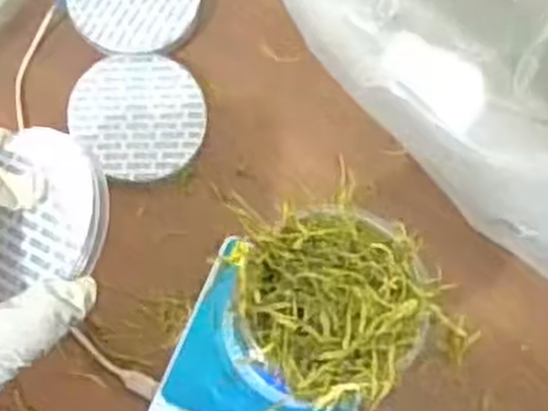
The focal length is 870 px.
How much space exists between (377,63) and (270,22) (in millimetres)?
114

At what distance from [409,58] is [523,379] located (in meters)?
0.197

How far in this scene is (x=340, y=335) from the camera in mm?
372

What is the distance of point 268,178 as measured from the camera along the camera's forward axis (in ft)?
1.771

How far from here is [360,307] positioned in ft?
1.243

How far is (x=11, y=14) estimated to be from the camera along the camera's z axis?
1.807ft

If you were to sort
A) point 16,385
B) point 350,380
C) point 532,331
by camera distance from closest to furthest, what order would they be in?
1. point 350,380
2. point 16,385
3. point 532,331

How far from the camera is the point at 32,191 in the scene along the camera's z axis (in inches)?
14.73

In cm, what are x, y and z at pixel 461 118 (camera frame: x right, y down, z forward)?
(10.3, -4.9, 49.5)

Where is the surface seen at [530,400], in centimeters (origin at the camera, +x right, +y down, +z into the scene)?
(14.5, 11.1, 52.3)

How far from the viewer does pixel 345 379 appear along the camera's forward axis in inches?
14.35

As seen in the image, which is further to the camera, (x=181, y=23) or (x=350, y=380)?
(x=181, y=23)

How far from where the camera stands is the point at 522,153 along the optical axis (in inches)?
19.66

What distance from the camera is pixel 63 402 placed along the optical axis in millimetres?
483

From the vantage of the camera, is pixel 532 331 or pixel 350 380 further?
pixel 532 331

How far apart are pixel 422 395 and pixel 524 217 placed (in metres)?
0.116

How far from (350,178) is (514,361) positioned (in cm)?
14.2

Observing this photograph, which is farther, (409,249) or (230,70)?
(230,70)

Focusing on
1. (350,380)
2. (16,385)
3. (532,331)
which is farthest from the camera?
(532,331)

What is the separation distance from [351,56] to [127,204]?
0.516 ft

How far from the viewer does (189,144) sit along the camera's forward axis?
0.531m

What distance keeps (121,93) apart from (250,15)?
103mm

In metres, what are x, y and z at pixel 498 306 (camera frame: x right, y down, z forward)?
(0.130, 0.058, 0.528)
